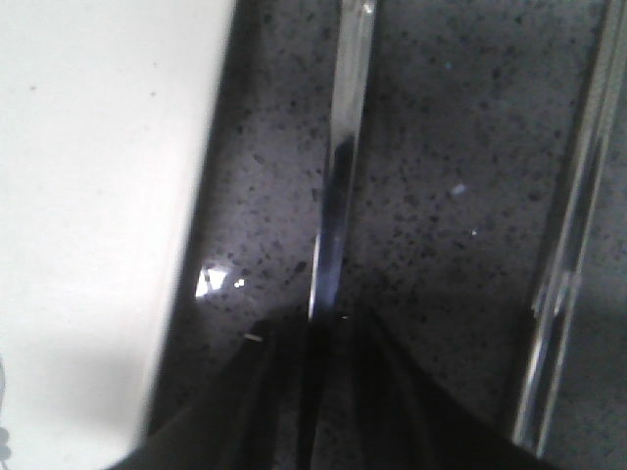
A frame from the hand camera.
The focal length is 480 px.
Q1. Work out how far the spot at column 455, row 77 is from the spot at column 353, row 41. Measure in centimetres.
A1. 2.7 cm.

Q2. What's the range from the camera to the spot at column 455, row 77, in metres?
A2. 0.123 m.

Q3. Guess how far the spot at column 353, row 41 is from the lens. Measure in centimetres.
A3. 12.0 cm.

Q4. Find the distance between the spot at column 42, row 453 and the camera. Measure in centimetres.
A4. 12.4 cm.

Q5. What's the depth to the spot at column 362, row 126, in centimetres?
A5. 12.3 cm.

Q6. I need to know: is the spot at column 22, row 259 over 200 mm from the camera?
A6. No.

